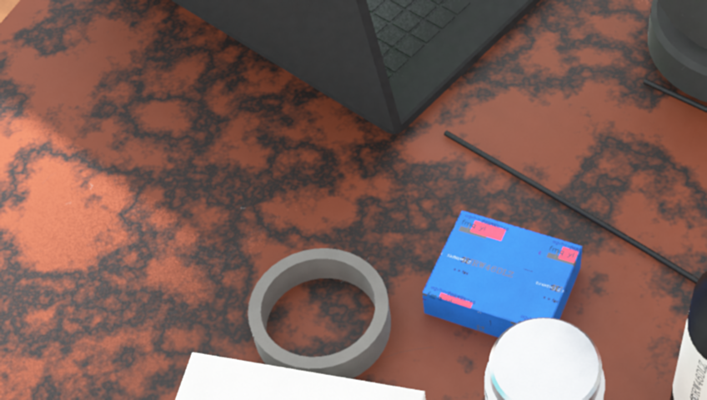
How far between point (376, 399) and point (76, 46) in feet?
1.41

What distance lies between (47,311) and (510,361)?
1.140 feet

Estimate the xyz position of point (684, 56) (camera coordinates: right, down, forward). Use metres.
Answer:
(0.240, -0.104, 0.912)

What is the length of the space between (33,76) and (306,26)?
25.7 cm

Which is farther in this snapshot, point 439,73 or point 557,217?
point 439,73

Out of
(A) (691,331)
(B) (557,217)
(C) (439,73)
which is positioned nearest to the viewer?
(A) (691,331)

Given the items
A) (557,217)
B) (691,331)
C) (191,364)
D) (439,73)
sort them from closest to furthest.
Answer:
1. (691,331)
2. (191,364)
3. (557,217)
4. (439,73)

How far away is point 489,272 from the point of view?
826mm

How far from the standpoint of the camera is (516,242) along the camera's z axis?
2.748ft

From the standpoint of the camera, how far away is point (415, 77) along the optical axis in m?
0.96

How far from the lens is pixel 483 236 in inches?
33.20

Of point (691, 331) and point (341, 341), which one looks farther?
point (341, 341)

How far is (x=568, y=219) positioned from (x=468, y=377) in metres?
0.14

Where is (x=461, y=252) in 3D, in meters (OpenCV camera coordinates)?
(0.072, 0.035, 0.837)

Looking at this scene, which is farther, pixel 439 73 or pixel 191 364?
pixel 439 73

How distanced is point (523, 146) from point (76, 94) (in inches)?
13.96

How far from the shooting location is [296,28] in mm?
906

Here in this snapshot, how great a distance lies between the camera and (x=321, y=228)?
0.89 meters

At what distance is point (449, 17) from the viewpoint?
3.245 feet

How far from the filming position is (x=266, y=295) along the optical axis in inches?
33.10

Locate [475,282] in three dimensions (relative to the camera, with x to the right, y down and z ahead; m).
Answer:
(0.080, 0.054, 0.822)

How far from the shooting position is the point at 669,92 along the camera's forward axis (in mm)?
933

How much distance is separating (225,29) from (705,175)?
1.283ft
